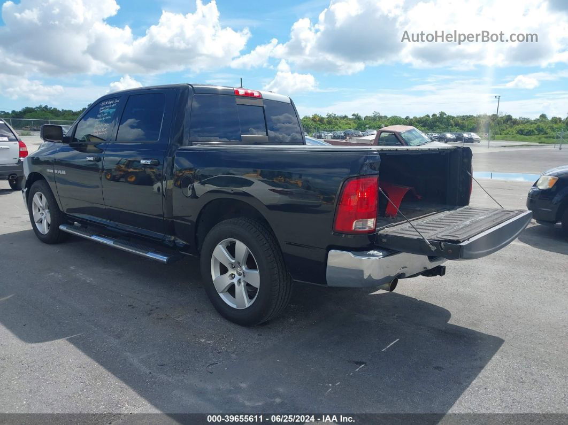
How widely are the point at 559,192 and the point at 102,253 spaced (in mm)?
6310

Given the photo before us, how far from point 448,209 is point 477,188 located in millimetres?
9424

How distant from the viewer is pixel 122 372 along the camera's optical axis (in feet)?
10.2

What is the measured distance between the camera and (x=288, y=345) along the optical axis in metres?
3.50

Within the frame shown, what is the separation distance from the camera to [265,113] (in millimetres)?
5141

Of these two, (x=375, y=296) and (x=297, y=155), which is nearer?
(x=297, y=155)

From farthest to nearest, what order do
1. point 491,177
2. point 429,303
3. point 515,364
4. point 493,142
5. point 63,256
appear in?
point 493,142 > point 491,177 > point 63,256 > point 429,303 > point 515,364

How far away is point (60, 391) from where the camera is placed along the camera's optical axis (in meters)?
2.90

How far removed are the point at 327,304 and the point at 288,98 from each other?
2.60 metres

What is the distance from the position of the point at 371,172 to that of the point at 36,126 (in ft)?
136

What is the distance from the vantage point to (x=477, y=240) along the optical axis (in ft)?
10.3

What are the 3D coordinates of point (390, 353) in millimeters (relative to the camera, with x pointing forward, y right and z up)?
(3383, 767, -1021)

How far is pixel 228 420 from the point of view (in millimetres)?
2631

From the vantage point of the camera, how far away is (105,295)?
445 cm

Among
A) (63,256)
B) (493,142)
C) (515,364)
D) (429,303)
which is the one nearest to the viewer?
(515,364)

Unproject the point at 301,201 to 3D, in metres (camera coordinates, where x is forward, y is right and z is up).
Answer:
(3.28, 0.12, 0.07)

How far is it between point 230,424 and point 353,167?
5.62ft

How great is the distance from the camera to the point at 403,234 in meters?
3.17

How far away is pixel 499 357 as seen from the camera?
3334 millimetres

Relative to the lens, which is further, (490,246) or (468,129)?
(468,129)

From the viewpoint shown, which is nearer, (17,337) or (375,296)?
(17,337)

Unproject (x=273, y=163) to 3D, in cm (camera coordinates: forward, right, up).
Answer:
(343, -8, 36)

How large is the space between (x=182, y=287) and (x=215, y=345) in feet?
4.35
